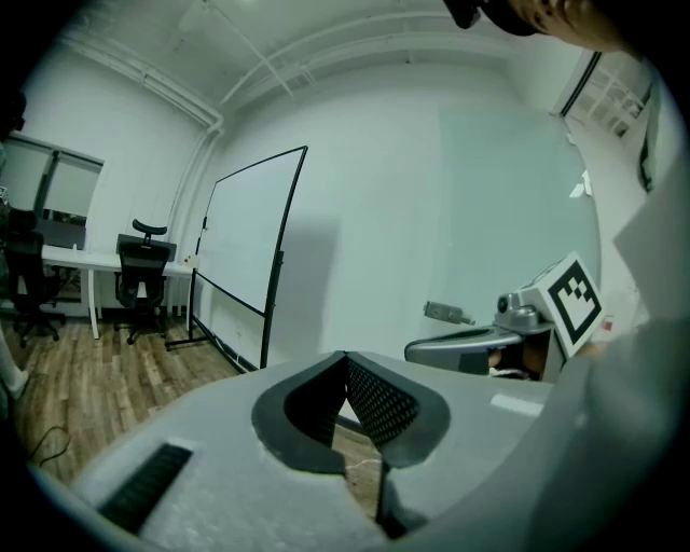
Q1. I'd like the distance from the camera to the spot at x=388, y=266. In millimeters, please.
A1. 934mm

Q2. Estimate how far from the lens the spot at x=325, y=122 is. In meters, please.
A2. 1.212m

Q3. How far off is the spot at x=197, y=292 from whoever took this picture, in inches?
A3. 67.0in

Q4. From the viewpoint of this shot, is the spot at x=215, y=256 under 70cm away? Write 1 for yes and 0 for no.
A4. 0

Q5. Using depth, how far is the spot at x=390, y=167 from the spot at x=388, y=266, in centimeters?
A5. 68.0cm

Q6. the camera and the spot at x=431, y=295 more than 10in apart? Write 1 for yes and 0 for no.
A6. 1

